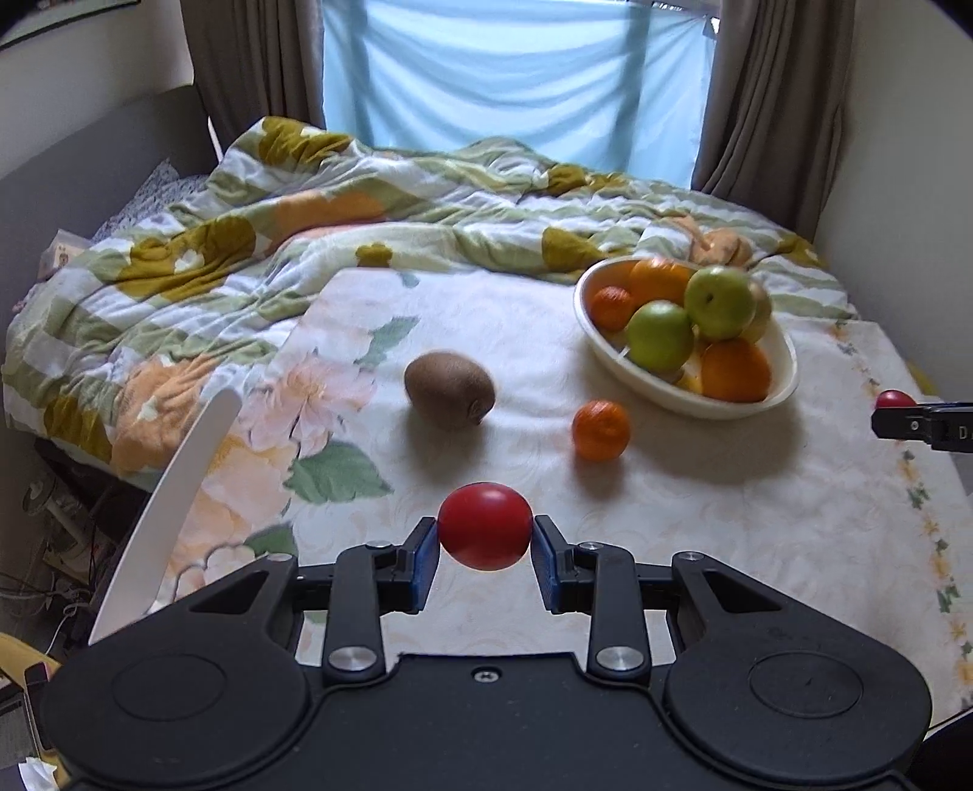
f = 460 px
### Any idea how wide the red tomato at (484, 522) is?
approx. 2.8 cm

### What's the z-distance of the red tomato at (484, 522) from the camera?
approx. 13.0 cm

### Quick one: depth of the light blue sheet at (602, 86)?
approx. 114.3 cm

